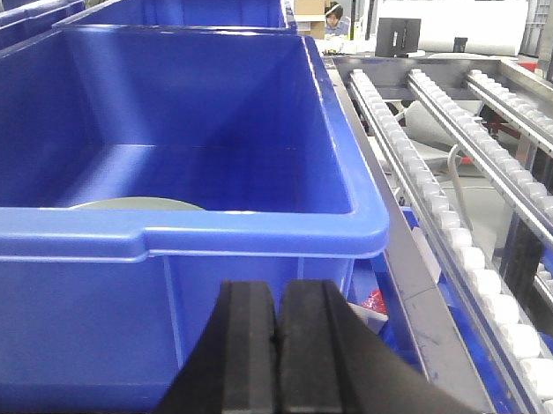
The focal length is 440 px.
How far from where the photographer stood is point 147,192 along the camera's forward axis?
0.549 meters

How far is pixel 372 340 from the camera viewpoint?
3.46 inches

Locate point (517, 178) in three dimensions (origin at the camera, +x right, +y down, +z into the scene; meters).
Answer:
(0.348, -0.042, 0.636)

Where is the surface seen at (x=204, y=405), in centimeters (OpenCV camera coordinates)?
(-1.2, 3.2, 7.1)

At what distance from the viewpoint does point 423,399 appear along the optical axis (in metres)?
0.070

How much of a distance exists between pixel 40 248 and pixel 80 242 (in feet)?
0.061

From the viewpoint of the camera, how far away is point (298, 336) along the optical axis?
0.294 feet

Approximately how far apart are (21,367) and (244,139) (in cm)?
45.0

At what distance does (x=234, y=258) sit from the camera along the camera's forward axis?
0.223 metres

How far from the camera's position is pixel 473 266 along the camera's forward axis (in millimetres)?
463

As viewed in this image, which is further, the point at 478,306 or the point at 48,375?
the point at 478,306

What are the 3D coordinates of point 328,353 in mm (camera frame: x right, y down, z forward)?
(10, 28, 85)

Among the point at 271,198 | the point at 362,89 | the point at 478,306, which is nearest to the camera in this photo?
the point at 478,306

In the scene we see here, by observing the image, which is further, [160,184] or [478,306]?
[160,184]

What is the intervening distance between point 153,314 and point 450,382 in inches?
8.40

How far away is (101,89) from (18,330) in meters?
0.445

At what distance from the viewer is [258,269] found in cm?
22.8

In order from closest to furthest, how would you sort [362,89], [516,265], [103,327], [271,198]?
[103,327]
[271,198]
[362,89]
[516,265]

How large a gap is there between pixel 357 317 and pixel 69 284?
7.11 inches

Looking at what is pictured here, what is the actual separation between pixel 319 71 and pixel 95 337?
1.050 ft

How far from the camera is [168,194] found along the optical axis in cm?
54.7

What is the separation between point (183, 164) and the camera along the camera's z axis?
0.615m
